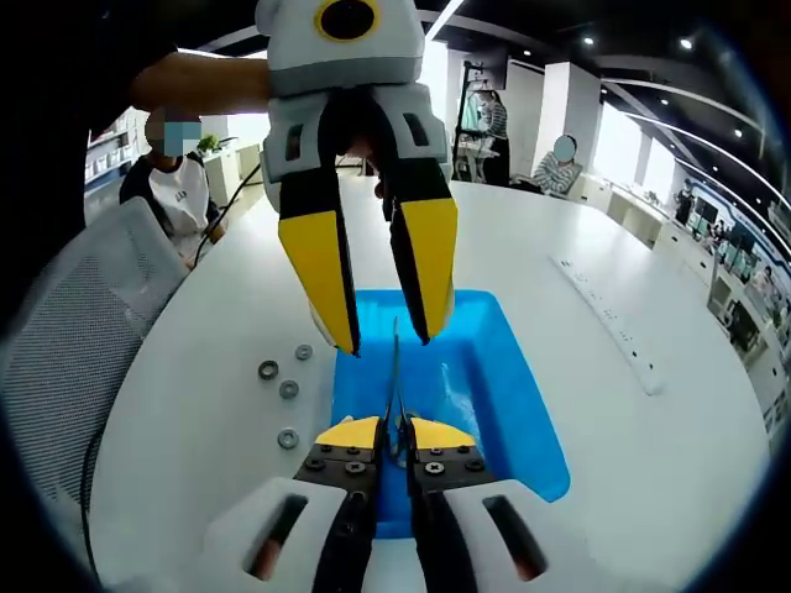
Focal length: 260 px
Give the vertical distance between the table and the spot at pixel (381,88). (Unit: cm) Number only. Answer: 19.5
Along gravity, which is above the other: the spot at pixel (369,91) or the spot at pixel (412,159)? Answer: spot at pixel (369,91)
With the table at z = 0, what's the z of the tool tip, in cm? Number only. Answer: 4.9
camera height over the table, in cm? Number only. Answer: 17.7
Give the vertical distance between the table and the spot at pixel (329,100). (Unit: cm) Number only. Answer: 18.8
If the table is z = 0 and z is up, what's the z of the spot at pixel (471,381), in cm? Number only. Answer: 0.0
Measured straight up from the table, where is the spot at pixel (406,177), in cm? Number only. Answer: 15.5
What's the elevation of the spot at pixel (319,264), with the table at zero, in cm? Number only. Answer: 13.3
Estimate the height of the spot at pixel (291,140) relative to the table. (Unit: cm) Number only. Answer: 17.0
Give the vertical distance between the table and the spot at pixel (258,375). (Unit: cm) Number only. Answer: 0.0
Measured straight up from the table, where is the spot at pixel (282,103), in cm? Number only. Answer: 19.0
